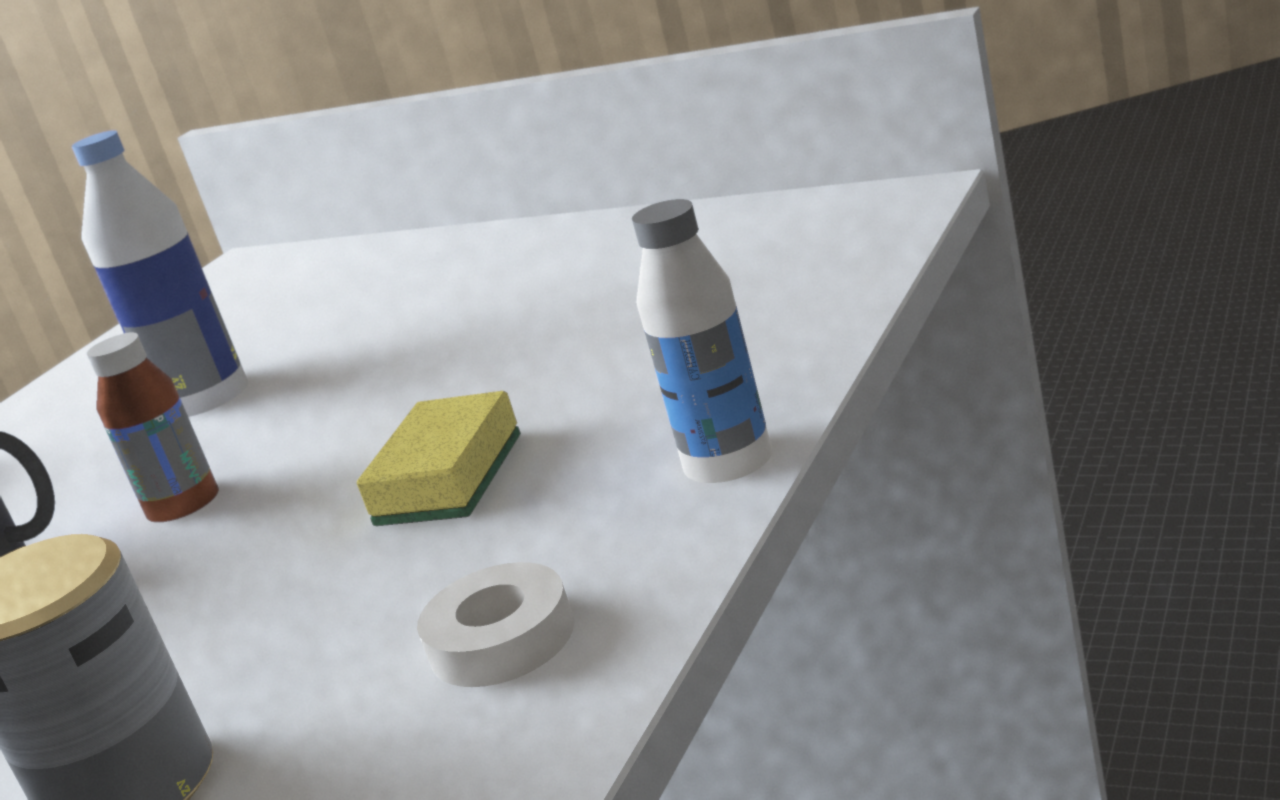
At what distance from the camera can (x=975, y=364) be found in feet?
3.752

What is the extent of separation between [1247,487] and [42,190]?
2.664m

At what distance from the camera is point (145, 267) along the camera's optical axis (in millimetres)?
986

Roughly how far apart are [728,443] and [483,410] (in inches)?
6.30

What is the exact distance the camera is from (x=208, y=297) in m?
1.024

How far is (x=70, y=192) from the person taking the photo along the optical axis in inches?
135.14

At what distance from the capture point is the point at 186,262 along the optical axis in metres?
1.005

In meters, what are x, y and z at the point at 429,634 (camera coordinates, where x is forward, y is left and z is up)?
(0.661, 0.092, -0.103)

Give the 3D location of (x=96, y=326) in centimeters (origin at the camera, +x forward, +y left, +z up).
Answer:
(356.9, 128.7, 17.4)

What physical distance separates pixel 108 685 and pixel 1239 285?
2280 millimetres

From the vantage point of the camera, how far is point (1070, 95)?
11.453 feet

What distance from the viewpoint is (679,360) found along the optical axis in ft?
2.389

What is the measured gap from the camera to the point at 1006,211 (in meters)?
1.079

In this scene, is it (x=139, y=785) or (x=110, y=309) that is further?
(x=110, y=309)

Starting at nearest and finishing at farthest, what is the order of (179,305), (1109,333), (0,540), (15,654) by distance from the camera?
(15,654) → (0,540) → (179,305) → (1109,333)

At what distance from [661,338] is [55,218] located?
3.069 m

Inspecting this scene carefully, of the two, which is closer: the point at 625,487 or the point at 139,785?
the point at 139,785
